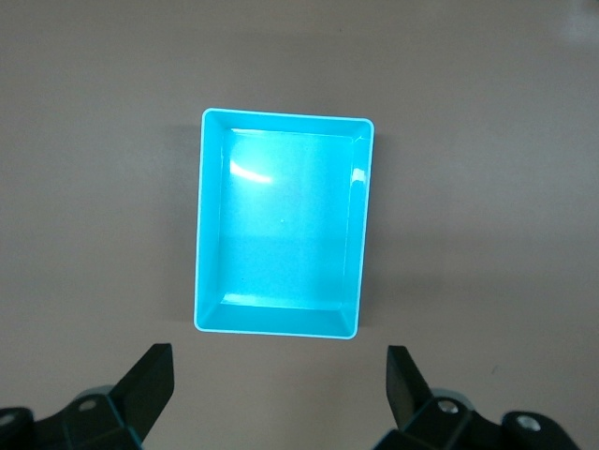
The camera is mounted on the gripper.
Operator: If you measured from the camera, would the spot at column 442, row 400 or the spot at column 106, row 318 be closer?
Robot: spot at column 442, row 400
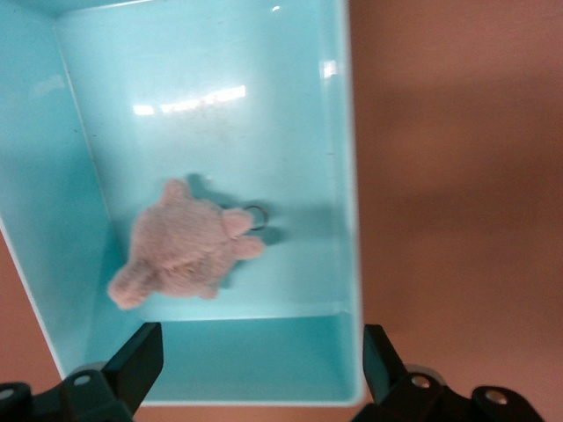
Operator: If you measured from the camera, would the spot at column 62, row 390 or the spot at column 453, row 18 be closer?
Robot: spot at column 62, row 390
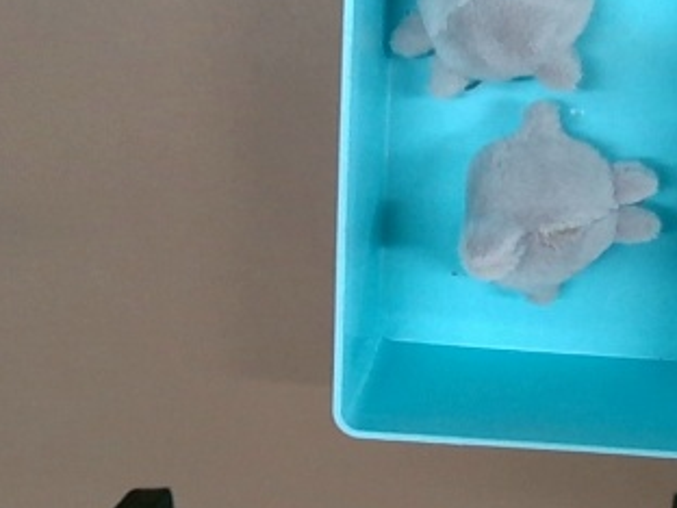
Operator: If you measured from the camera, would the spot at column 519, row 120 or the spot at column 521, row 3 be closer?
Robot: spot at column 521, row 3
